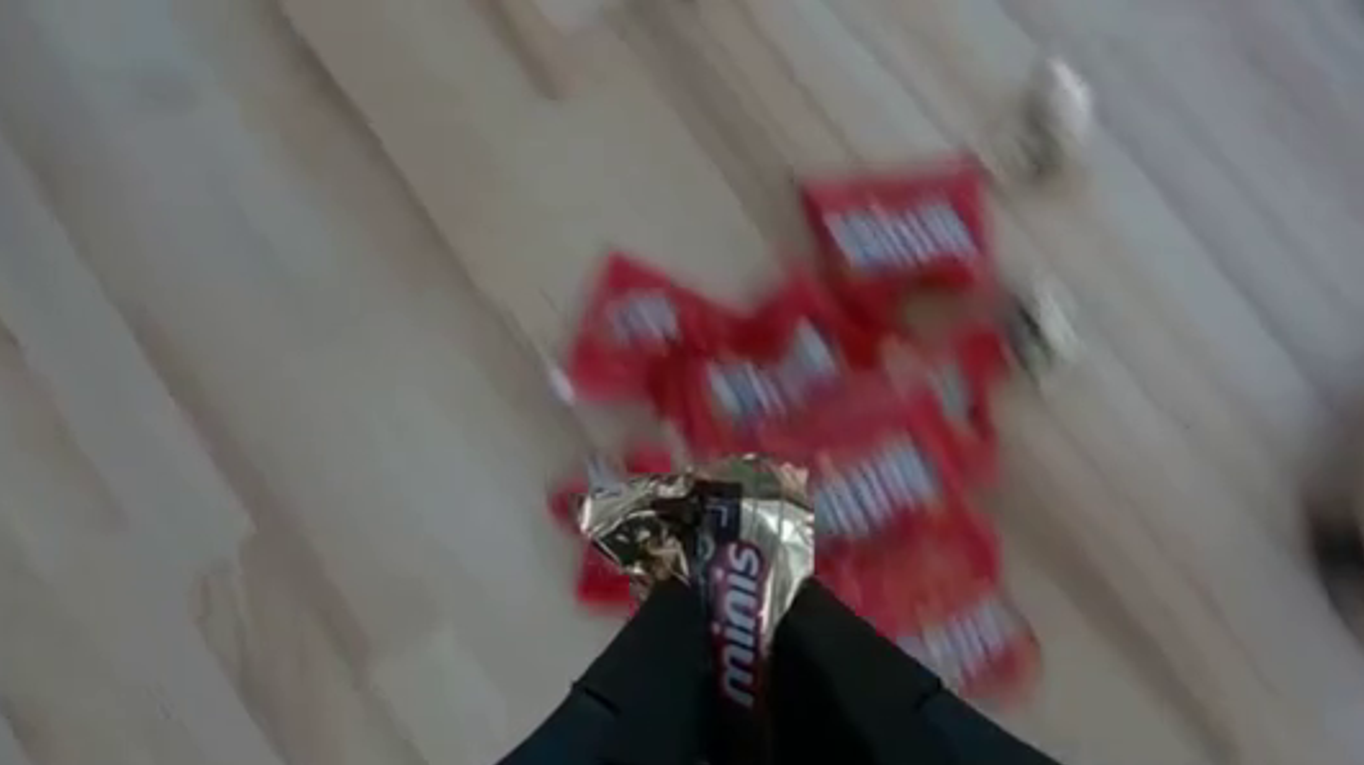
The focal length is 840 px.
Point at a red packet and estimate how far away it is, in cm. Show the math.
Position in the image: (648, 322)
Edges: (616, 398), (674, 281)
Size in pixels = √((674 - 616)² + (398 - 281)²) = 131 px
Real size ≈ 5.4 cm
Distance = focal length × real size / size in pixels = 840 × 5.4 / 131 = 34.6 cm
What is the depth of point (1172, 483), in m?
0.34
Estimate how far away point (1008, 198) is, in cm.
35.1
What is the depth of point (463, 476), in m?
0.36
